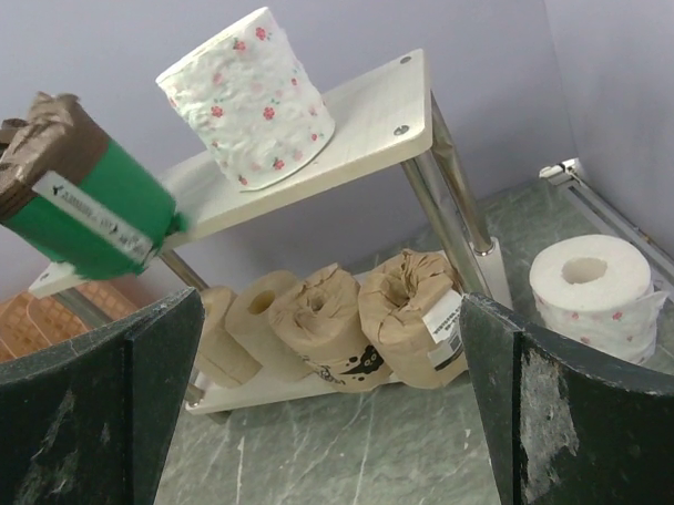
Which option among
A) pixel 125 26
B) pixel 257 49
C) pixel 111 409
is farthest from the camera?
pixel 125 26

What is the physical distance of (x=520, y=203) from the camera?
731mm

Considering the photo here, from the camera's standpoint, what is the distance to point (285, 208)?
79.9cm

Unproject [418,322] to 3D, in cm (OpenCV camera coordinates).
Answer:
(7.7, 6.7, 41.3)

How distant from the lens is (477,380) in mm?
132

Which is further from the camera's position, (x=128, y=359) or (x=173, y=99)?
(x=173, y=99)

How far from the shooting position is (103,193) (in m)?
0.355

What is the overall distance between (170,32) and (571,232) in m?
0.640

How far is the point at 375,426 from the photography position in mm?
565

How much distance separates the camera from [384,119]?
14.36 inches

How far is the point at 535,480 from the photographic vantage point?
3.69 inches

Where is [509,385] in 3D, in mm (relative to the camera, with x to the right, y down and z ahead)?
(43, 33, 108)

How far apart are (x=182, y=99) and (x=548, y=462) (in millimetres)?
341

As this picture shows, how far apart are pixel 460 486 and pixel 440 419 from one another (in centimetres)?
8.1

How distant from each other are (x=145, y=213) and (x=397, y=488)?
1.312 feet

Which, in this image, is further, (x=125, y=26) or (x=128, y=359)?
(x=125, y=26)

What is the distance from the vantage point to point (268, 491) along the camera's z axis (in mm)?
575

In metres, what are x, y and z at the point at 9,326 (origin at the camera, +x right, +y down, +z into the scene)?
(-0.575, 0.129, 0.773)

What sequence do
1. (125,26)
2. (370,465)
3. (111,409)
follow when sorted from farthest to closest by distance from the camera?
(125,26) → (370,465) → (111,409)

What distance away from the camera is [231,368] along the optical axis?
62.9 centimetres

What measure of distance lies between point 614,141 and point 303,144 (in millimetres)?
471

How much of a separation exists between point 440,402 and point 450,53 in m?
0.495

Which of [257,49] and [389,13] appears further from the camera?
[389,13]
